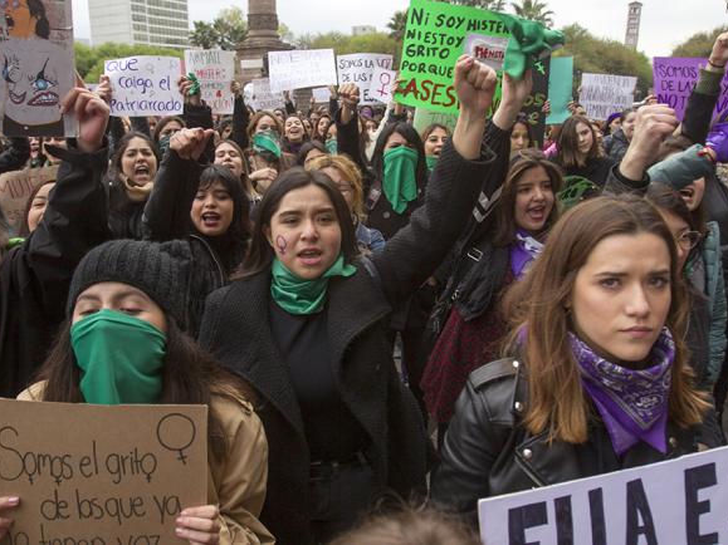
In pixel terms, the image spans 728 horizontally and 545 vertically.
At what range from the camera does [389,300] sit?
88.7 inches

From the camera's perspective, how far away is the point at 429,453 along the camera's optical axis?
2480 mm

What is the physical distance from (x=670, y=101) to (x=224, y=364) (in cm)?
543

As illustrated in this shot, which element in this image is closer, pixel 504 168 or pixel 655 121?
pixel 655 121

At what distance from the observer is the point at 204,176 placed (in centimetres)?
322

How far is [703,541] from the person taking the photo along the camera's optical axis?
1464 millimetres

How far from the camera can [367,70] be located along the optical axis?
31.1 feet

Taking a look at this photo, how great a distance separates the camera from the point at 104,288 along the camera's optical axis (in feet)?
5.93

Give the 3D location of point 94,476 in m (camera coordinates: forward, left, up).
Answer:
(1.59, 0.64, -0.49)

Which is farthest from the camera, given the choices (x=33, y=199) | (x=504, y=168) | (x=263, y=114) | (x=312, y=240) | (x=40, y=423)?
(x=263, y=114)

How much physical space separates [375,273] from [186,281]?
2.06 ft

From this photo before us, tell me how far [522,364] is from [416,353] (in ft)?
7.96

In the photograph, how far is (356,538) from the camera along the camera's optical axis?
4.03ft

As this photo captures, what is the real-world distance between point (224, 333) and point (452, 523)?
1.04 meters

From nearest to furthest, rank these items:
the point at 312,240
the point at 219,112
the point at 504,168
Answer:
the point at 312,240, the point at 504,168, the point at 219,112

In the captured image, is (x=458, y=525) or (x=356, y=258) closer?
(x=458, y=525)

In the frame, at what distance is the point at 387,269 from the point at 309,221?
31 centimetres

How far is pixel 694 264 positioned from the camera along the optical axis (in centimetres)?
305

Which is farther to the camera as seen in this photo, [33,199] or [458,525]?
[33,199]

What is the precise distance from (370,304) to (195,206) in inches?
53.6

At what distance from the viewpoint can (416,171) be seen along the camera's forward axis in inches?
184

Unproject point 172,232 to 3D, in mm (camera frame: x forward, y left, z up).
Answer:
(2894, 829, 172)

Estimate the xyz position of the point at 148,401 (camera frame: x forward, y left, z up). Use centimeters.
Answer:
(182, 59, -35)
